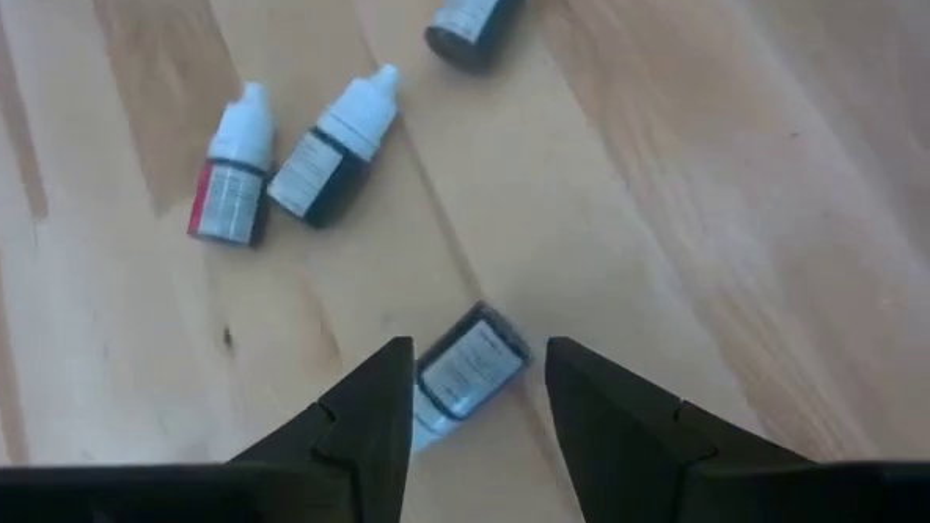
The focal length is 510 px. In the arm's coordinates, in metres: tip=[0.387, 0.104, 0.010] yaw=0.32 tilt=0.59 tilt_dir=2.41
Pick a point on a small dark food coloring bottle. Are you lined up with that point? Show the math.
Small dark food coloring bottle: at (473, 360)
Spot straight below the gripper: (486, 354)
Error right in the picture ≈ -0.003 m
Error up in the picture ≈ -0.001 m
Picture right, in the arm's axes = (cos(yaw), sin(yaw)) = (cos(0.32), sin(0.32)) = (0.949, 0.315)
Picture up, in the arm's axes = (-sin(yaw), cos(yaw)) = (-0.315, 0.949)
Move = error right × picture right + error up × picture up = -0.003 × (0.949, 0.315) + (-0.001) × (-0.315, 0.949) = (-0.003, -0.002) m
New position = tip + move = (0.387, 0.104) + (-0.003, -0.002) = (0.384, 0.102) m
Distance to move = √((-0.003)² + (-0.002)²) = 0.004 m
Lined up (within 0.02 m)? 0.004 < 0.02, so yes
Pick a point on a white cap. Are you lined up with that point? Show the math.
White cap: at (355, 121)
Spot straight below the gripper: (486, 354)
Error right in the picture ≈ -0.034 m
Error up in the picture ≈ 0.060 m
Picture right, in the arm's axes = (cos(yaw), sin(yaw)) = (cos(0.32), sin(0.32)) = (0.949, 0.315)
Picture up, in the arm's axes = (-sin(yaw), cos(yaw)) = (-0.315, 0.949)
Move = error right × picture right + error up × picture up = -0.034 × (0.949, 0.315) + 0.060 × (-0.315, 0.949) = (-0.051, 0.046) m
New position = tip + move = (0.387, 0.104) + (-0.051, 0.046) = (0.336, 0.150) m
Distance to move = √((-0.051)² + 0.046²) = 0.069 m
Lined up (within 0.02 m)? 0.069 ≥ 0.02, so no
